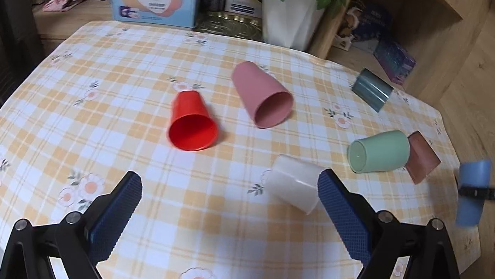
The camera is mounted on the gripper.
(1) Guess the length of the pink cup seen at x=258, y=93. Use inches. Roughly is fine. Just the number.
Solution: 5
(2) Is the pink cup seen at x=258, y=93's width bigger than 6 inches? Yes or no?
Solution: No.
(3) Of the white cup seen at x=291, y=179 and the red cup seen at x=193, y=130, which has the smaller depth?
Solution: white cup
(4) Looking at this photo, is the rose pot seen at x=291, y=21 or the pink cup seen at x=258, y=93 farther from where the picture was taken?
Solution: rose pot
